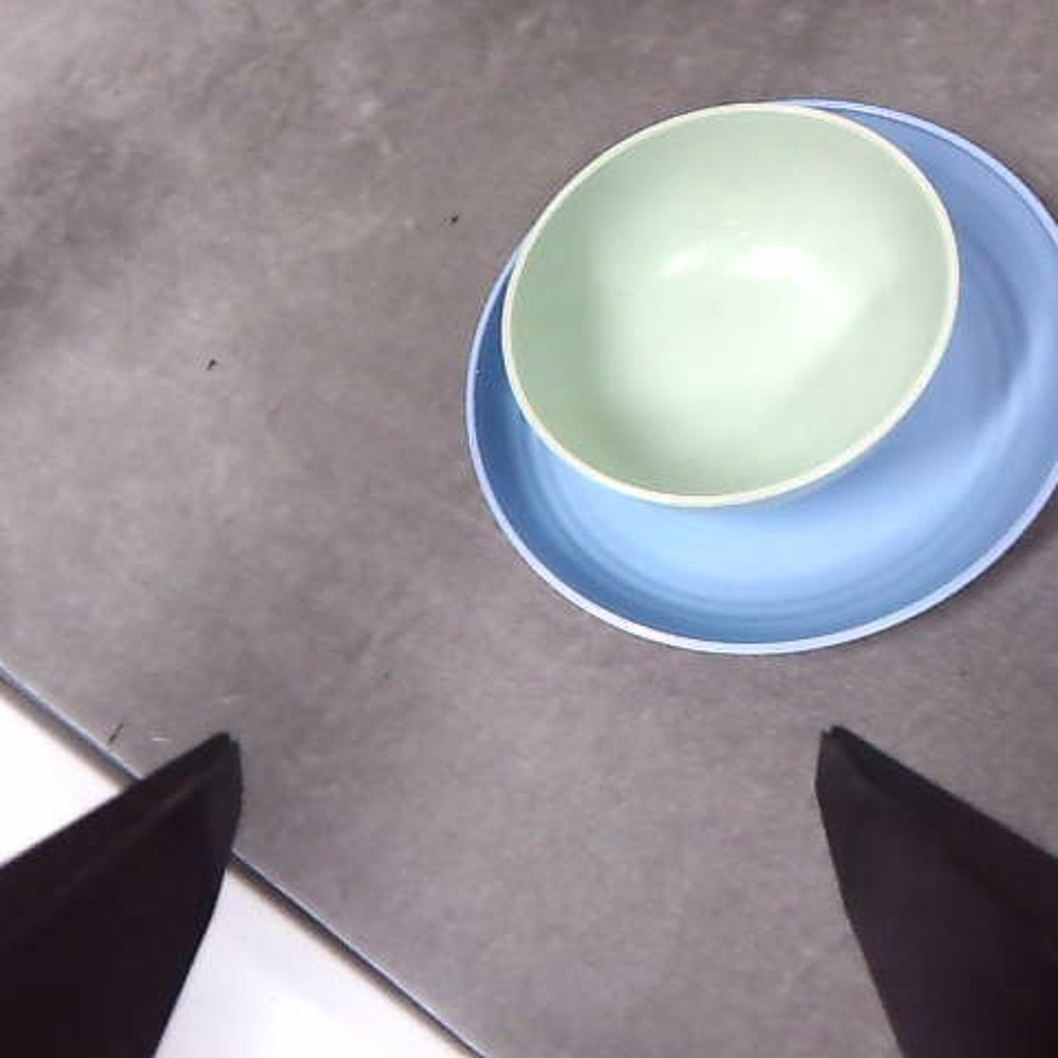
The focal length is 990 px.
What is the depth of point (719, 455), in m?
0.34
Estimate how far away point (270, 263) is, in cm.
43.9
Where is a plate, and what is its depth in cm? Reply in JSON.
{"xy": [843, 560], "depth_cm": 31.8}
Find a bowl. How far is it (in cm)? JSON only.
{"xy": [728, 314], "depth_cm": 36.1}
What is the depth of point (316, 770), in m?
0.36
